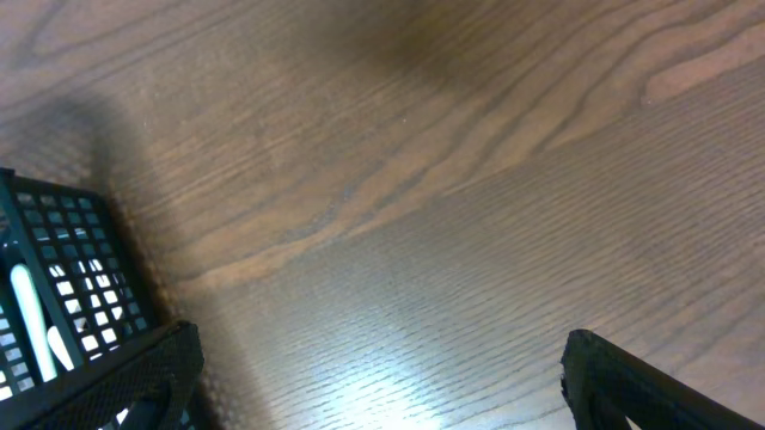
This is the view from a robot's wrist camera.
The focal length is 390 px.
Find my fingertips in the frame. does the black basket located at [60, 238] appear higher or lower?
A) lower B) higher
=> B
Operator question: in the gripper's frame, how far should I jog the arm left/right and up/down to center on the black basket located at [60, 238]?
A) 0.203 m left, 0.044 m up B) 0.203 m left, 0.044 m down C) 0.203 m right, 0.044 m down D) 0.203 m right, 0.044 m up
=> B
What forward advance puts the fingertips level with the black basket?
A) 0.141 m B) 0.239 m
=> A
